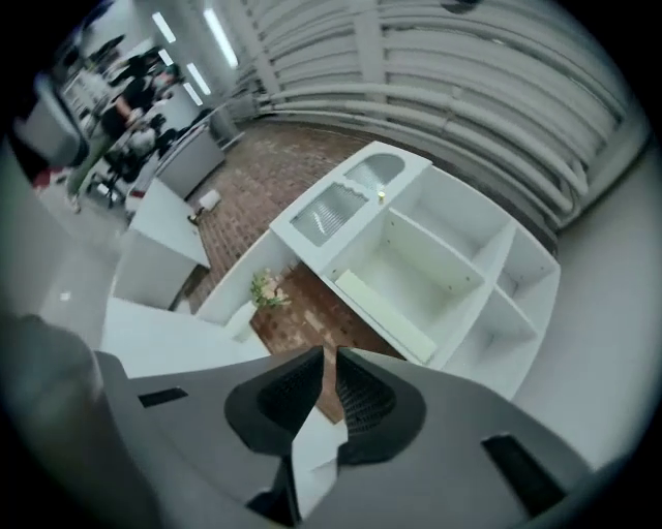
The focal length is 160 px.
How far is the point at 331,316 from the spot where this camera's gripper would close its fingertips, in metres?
0.645

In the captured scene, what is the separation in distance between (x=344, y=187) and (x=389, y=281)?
0.420 m

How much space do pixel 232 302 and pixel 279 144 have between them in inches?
70.23

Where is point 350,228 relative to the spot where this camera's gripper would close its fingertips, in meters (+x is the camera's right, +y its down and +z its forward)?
(0.063, -0.167, 0.366)

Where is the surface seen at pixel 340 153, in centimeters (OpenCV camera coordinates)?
(7.5, -96.2, 116.8)

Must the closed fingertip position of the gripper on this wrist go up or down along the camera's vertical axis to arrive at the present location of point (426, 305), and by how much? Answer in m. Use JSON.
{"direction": "down", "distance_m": 0.108}

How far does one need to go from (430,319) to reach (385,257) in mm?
322

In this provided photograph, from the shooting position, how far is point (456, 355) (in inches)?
19.02

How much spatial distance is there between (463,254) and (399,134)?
119.8 centimetres

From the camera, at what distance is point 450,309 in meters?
0.468

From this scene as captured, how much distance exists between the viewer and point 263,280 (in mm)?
641

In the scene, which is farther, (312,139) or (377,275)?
(312,139)

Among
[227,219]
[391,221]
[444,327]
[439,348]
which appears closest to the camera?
[439,348]

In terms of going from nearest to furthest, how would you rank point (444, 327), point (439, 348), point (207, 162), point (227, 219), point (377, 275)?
point (439, 348) < point (444, 327) < point (377, 275) < point (227, 219) < point (207, 162)

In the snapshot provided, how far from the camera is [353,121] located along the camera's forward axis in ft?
4.145

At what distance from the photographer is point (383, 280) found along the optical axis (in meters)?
0.642

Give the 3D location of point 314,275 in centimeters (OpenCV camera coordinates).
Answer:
(-9.0, 5.1, 81.6)

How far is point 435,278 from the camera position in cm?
55.8

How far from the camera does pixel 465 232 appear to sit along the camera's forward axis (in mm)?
615

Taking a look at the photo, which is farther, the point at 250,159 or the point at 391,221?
the point at 250,159

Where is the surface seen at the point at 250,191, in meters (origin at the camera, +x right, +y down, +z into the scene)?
(-0.737, -0.674, 1.251)

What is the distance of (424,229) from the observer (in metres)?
0.439

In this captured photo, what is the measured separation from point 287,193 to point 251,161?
938 millimetres

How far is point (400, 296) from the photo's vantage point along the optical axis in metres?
0.605

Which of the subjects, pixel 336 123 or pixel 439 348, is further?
pixel 336 123

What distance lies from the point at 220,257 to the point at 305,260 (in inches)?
38.18

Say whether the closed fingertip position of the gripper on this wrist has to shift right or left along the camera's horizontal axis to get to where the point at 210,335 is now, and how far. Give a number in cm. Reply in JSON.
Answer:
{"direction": "left", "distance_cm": 49.4}
